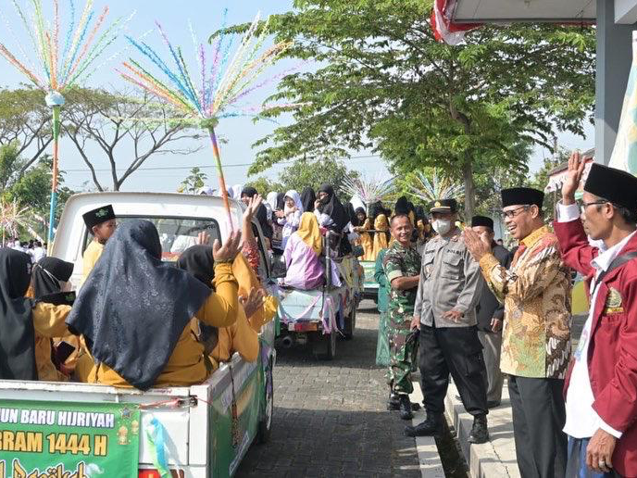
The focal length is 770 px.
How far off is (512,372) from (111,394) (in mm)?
2466

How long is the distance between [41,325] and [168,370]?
0.73 m

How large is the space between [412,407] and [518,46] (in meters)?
7.74

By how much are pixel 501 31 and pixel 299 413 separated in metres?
8.26

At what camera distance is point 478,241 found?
15.5 ft

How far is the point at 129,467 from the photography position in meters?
3.46

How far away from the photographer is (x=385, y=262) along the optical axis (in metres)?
7.55

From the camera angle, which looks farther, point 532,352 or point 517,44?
point 517,44

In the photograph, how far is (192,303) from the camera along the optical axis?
11.8ft

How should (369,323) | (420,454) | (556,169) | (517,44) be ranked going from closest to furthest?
(420,454) → (517,44) → (369,323) → (556,169)

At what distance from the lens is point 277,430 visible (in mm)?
7183

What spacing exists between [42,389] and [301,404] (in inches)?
194

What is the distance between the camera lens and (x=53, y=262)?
16.8 ft

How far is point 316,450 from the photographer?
6.54 m

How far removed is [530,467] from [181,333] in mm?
2430

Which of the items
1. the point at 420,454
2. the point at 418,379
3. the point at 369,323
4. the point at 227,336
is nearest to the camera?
the point at 227,336

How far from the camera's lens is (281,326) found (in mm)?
10463

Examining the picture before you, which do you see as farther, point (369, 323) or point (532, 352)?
point (369, 323)

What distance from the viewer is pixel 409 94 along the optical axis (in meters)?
14.4

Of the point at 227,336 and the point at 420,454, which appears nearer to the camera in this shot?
the point at 227,336

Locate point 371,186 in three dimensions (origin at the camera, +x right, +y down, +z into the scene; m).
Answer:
(1.94, -1.91, 28.12)

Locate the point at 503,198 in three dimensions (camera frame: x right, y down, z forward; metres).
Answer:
(1.20, -0.26, 5.02)

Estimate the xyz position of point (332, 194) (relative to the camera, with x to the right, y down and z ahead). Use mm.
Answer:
(233, -713, 12497)
